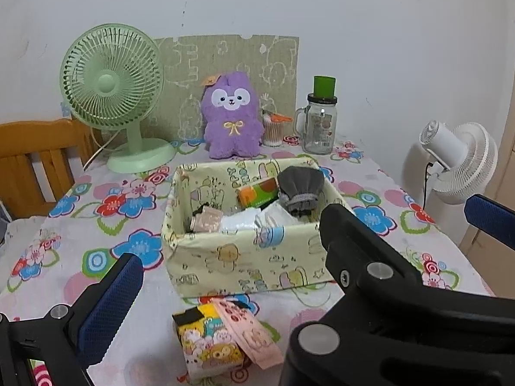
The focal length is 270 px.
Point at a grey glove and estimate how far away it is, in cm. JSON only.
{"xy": [299, 190], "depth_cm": 31.4}
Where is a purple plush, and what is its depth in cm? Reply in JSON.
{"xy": [232, 115], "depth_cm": 60.1}
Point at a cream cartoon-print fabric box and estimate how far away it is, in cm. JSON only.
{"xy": [249, 262], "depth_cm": 25.7}
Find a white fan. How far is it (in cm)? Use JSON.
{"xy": [461, 156], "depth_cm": 64.7}
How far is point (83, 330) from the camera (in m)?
0.06
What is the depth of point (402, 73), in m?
0.71
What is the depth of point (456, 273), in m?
0.29
